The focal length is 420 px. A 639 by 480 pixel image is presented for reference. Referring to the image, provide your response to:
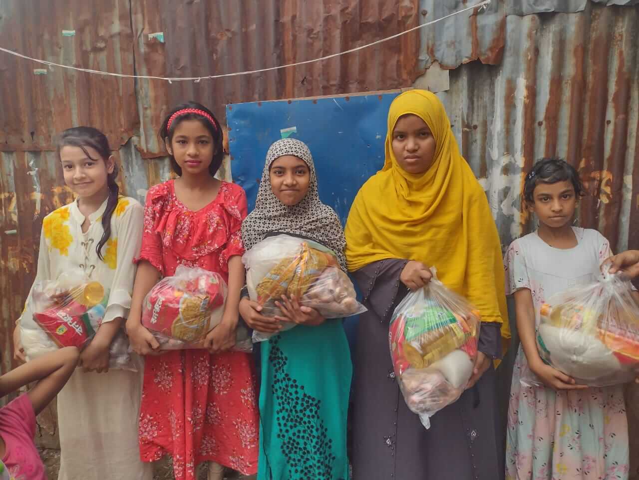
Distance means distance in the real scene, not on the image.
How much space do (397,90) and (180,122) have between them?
1.30m

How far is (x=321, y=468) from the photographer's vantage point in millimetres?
1989

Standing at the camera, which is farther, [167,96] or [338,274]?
[167,96]

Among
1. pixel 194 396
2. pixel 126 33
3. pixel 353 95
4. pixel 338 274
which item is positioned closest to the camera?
pixel 338 274

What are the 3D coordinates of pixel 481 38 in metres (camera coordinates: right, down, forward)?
(0.98, -1.21, 2.54)

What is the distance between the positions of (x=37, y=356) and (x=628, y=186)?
10.9 ft

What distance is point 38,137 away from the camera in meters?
3.34

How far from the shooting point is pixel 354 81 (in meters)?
2.81

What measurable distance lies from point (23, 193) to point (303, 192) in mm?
2711

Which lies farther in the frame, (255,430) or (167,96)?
(167,96)

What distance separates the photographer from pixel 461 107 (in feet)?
8.75

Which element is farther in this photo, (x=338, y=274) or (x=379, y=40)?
(x=379, y=40)

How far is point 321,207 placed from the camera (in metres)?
2.12

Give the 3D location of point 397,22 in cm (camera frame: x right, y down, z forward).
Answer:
(49, -138, 269)

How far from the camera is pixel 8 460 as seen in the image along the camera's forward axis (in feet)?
5.23

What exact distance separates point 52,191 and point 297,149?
2461 mm

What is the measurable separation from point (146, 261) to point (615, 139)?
2.74m

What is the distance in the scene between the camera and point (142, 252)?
7.07ft

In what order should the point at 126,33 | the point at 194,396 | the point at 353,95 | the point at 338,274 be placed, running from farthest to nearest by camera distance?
the point at 126,33 → the point at 353,95 → the point at 194,396 → the point at 338,274

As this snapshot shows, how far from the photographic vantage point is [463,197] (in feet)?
6.37

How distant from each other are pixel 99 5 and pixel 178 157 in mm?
1885

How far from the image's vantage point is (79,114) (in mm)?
3281

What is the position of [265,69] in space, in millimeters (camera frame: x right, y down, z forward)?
(-375, -1188, 2951)
